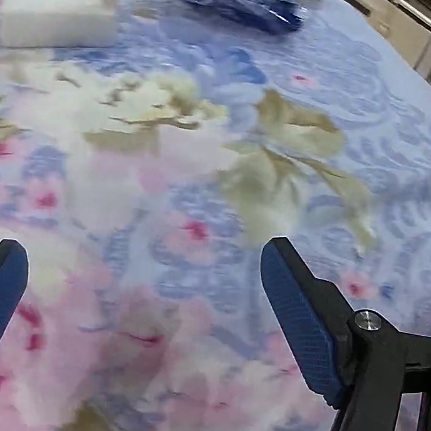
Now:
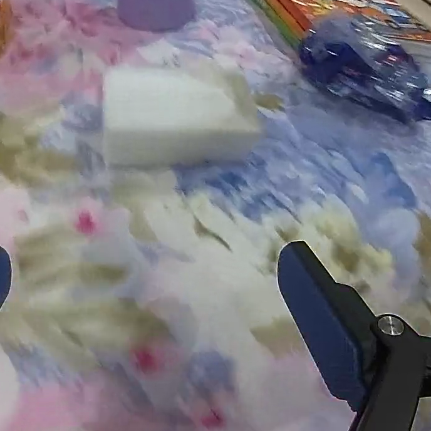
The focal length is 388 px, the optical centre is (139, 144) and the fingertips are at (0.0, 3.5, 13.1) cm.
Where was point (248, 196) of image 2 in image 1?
[106, 63]
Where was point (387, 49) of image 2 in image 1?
out of view
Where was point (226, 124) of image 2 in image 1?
[88, 10]
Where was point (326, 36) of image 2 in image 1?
out of view
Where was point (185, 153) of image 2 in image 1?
[62, 36]
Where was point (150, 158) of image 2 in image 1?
[36, 41]
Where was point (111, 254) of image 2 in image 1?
out of view
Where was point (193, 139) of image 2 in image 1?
[63, 21]
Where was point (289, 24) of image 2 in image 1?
out of view
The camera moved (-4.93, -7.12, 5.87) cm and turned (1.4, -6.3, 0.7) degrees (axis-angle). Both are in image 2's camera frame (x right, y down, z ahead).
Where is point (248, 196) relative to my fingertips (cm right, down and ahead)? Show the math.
In image 1: (106, 63)
Lens distortion: small
Without the rotation = (106, 63) rotated by (-1.4, 6.3, -0.7) degrees = (148, 73)
Shift in y = 73 - 196 = -123 px
Pixels from centre = 73 - 144 = -71 px
Depth = (focal length * move down - pixels from centre * move ahead) / shift = (388 * (-7.12) - (-71) * 5.87) / (-123) = (-2762.56 - (-416.77)) / (-123) = -2345.79 / (-123) = 19.1 cm
Right of the camera ~ 5.5 cm
Down from the camera ~ 2.7 cm
Offset = (right, down, depth) - fingertips = (5.5, 2.7, 19.1) - (0.0, 3.5, 13.1) = (5.5, -0.8, 6.0) cm
Between the fingers? no
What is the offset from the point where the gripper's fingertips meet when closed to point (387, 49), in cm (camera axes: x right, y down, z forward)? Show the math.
In image 1: out of view, so can't triangulate
Depth ~ 20.7 cm
Right of the camera ~ 15.9 cm
Down from the camera ~ -6.1 cm
Offset = (right, down, depth) - fingertips = (15.9, -6.1, 20.7) - (0.0, 3.5, 13.1) = (15.9, -9.6, 7.6) cm
Between the fingers? no
